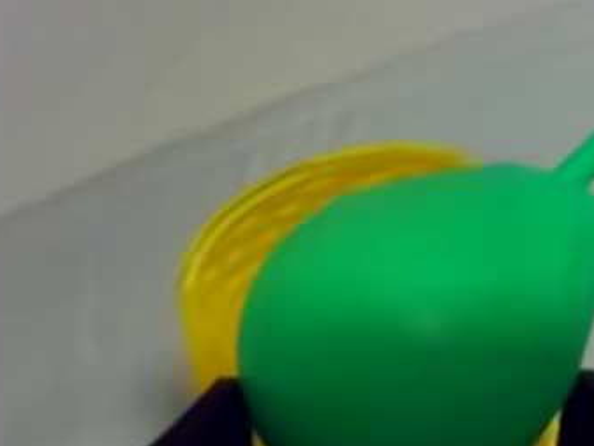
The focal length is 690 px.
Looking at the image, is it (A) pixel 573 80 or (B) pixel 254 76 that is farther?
(B) pixel 254 76

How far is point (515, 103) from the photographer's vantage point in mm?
498

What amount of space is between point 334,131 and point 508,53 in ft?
0.50

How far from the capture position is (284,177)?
0.41 m

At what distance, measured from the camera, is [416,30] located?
517mm

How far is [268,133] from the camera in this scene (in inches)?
22.09

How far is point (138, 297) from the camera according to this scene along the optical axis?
0.55 m

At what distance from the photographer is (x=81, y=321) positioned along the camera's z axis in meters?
0.56

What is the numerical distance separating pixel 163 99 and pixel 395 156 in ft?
0.75

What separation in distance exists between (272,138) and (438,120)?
0.14m

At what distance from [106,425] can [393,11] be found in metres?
0.40

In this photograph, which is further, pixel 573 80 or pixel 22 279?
pixel 22 279

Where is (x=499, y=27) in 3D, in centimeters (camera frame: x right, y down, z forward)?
(16.1, -16.1, 52.1)

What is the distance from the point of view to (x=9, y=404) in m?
0.56

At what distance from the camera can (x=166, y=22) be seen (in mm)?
467

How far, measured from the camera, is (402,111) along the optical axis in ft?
1.74

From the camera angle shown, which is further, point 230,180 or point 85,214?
point 85,214

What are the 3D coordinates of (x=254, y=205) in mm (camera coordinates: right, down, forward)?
(-26, -11, 419)

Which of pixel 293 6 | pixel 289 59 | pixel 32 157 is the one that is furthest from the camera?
pixel 32 157

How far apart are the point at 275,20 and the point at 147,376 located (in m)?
0.29

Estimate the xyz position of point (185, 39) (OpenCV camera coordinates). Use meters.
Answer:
(-0.084, -0.134, 0.487)

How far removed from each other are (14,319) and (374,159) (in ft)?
1.27

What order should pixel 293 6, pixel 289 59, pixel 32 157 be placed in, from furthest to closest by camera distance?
pixel 32 157, pixel 289 59, pixel 293 6
